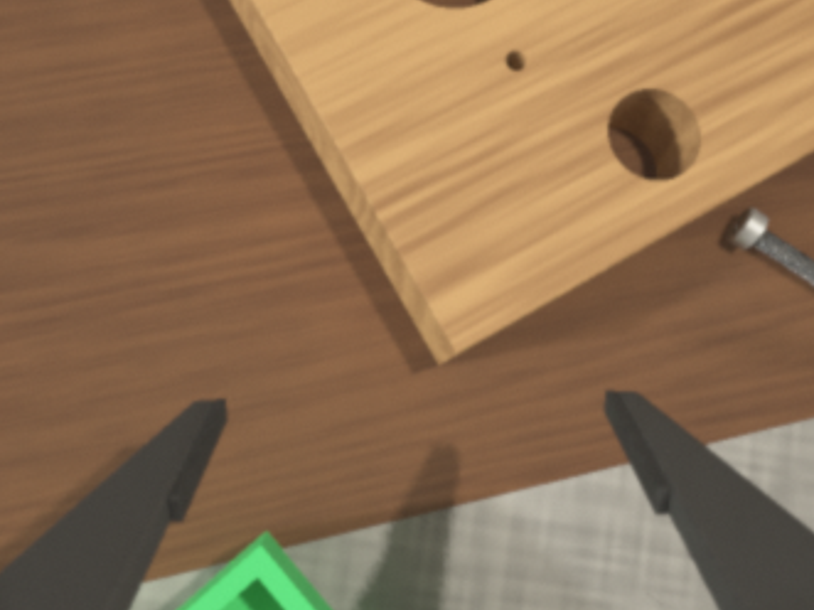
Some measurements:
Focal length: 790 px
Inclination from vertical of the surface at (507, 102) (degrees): 90
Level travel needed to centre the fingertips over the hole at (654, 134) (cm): 10
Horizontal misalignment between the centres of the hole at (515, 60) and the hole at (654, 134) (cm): 4
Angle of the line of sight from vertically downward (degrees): 12
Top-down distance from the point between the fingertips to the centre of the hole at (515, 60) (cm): 10
